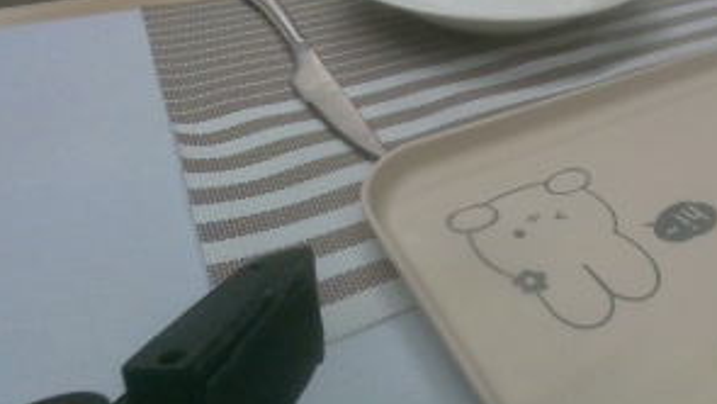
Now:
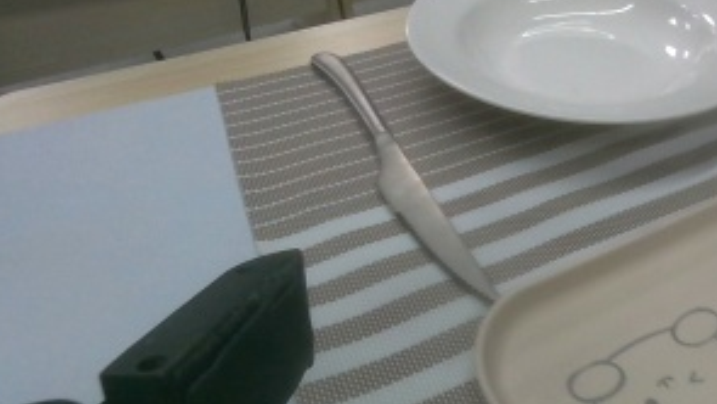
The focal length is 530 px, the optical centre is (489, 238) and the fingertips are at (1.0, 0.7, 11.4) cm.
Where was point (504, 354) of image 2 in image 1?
[392, 200]
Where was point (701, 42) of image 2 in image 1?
out of view
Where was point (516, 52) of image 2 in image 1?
out of view
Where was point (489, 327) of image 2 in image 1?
[377, 173]
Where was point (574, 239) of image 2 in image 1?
[467, 120]
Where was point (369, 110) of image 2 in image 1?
[289, 26]
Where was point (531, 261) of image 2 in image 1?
[424, 135]
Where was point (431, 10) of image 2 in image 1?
out of view
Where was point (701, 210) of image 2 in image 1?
[579, 93]
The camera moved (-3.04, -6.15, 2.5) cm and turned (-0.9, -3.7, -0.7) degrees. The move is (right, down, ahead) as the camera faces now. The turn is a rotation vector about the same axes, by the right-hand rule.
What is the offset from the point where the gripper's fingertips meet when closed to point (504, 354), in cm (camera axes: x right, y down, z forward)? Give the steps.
Same point in image 1: (392, 200)
Lens distortion: small
With the camera's turn undone = (392, 200) rotated by (0.9, 3.7, 0.7) degrees = (427, 191)
Disparity in y = 191 - 354 = -163 px
Pixels from centre = 191 - 238 = -47 px
Depth = (focal length * move down - pixels from centre * move ahead) / disparity = (530 * (-6.15) - (-47) * 2.5) / (-163) = (-3259.5 - (-117.5)) / (-163) = -3142 / (-163) = 19.3 cm
Right of the camera = (x - centre x) * depth / focal length = (504 - 489) * 19.3 / 530 = 0.5 cm
Down from the camera = (y - centre y) * depth / focal length = (354 - 238) * 19.3 / 530 = 4.2 cm
Offset = (right, down, depth) - fingertips = (0.5, 4.2, 19.3) - (1.0, 0.7, 11.4) = (-0.5, 3.5, 7.9) cm
Between the fingers? no
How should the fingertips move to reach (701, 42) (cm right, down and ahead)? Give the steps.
Same point in image 1: out of view, so can't triangulate
Depth: about 31.5 cm
Right of the camera: about 12.7 cm
Down from the camera: about -11.8 cm
Offset = (right, down, depth) - fingertips = (12.7, -11.8, 31.5) - (1.0, 0.7, 11.4) = (11.7, -12.5, 20.1) cm
Between the fingers? no
